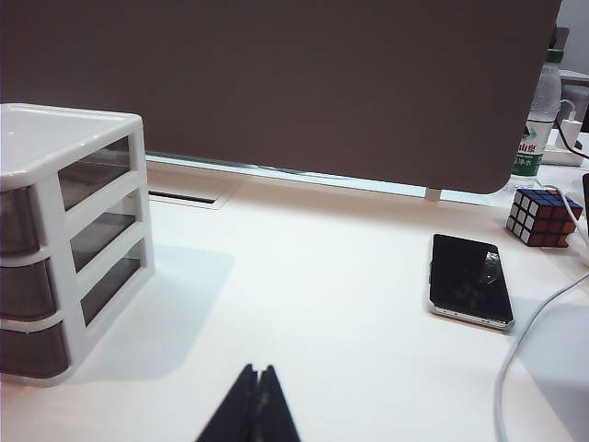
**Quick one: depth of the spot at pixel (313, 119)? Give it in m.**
0.616

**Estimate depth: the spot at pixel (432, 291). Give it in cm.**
40.2

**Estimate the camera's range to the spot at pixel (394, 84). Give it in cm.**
56.9

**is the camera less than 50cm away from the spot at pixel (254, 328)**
Yep.

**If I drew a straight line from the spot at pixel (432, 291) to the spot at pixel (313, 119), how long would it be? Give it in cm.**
32.3

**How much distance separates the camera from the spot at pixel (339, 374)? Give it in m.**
0.313

